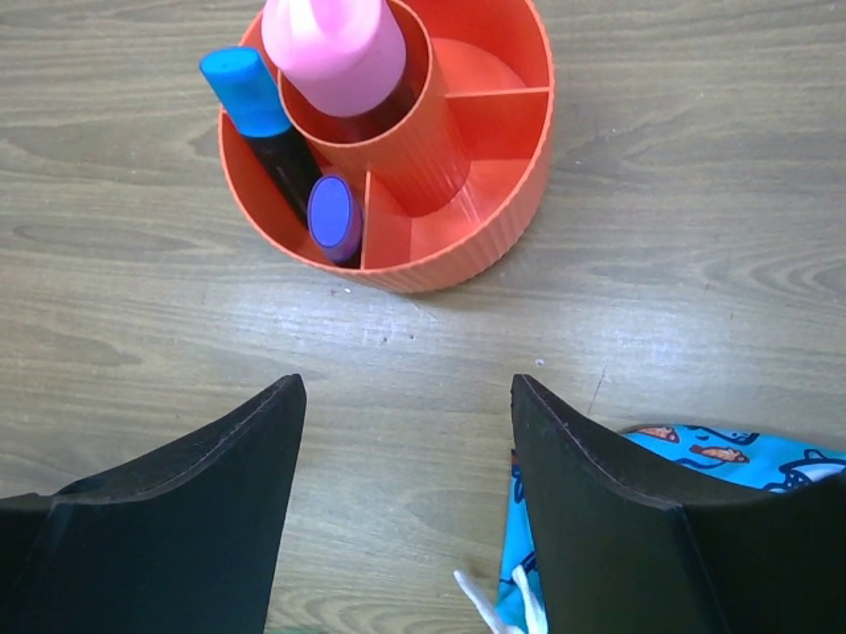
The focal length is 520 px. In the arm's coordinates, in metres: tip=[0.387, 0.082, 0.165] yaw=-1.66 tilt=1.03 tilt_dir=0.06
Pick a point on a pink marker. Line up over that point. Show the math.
Pink marker: at (341, 52)
Where the gripper would land: (479, 389)
Offset right in the picture: about -0.018 m
Offset up in the picture: about 0.103 m
Picture right, in the arm's axes = (cos(yaw), sin(yaw)) = (cos(-1.66), sin(-1.66)) = (-0.089, -0.996)
Picture up, in the arm's axes = (-sin(yaw), cos(yaw)) = (0.996, -0.089)
Move = offset right * picture right + offset up * picture up = -0.018 * (-0.089, -0.996) + 0.103 * (0.996, -0.089) = (0.104, 0.009) m
Target = tip + move = (0.387, 0.082) + (0.104, 0.009) = (0.491, 0.091) m
Distance to move = sqrt(0.104^2 + 0.009^2) = 0.104 m
Lined up to begin with (within 0.02 m)? 0.104 >= 0.02, so no
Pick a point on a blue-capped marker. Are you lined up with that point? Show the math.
Blue-capped marker: at (235, 73)
Where the gripper would land: (479, 389)
Offset right in the picture: about -0.070 m
Offset up in the picture: about 0.119 m
Picture right, in the arm's axes = (cos(yaw), sin(yaw)) = (cos(-1.66), sin(-1.66)) = (-0.089, -0.996)
Picture up, in the arm's axes = (-sin(yaw), cos(yaw)) = (0.996, -0.089)
Move = offset right * picture right + offset up * picture up = -0.070 * (-0.089, -0.996) + 0.119 * (0.996, -0.089) = (0.125, 0.059) m
Target = tip + move = (0.387, 0.082) + (0.125, 0.059) = (0.512, 0.141) m
Distance to move = sqrt(0.125^2 + 0.059^2) = 0.138 m
Lined up (within 0.02 m)? 0.138 >= 0.02, so no
